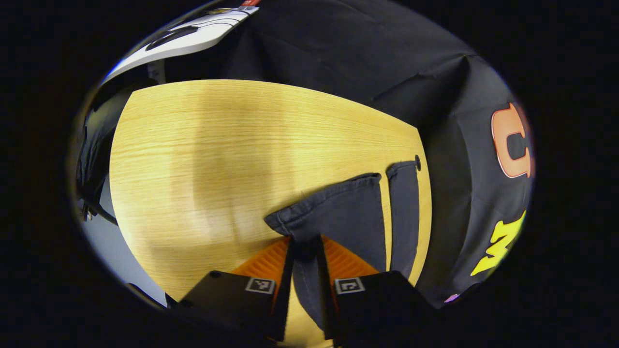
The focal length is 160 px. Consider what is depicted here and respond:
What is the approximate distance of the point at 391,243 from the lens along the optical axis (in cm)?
26.3

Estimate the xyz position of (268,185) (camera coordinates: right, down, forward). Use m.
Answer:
(-0.037, 0.008, 0.138)

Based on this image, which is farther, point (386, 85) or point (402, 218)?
point (386, 85)

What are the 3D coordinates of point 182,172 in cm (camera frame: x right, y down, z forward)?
(-10.3, -0.5, 9.5)

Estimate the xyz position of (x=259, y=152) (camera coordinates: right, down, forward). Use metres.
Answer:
(-0.045, -0.027, 0.137)

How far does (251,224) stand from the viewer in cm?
12.4

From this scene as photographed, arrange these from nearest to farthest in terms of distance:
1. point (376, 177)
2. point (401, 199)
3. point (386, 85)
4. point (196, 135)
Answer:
point (196, 135)
point (376, 177)
point (401, 199)
point (386, 85)

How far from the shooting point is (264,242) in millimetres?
128

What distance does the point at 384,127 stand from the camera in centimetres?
28.4

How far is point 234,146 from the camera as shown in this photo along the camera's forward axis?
0.124 m

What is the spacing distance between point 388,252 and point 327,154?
265 mm

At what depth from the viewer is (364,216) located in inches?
8.04

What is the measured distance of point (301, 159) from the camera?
16.1 centimetres

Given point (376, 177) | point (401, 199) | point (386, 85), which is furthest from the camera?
point (386, 85)

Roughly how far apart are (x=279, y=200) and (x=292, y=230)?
3.6 centimetres

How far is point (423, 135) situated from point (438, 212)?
364 millimetres

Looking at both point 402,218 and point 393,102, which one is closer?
point 402,218

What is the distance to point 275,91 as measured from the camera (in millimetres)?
152

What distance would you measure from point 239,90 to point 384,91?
66.1 cm

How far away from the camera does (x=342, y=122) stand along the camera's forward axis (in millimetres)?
207

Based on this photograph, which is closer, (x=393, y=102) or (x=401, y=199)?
(x=401, y=199)

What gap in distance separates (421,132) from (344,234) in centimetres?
59.5

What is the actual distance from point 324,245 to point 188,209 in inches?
4.75
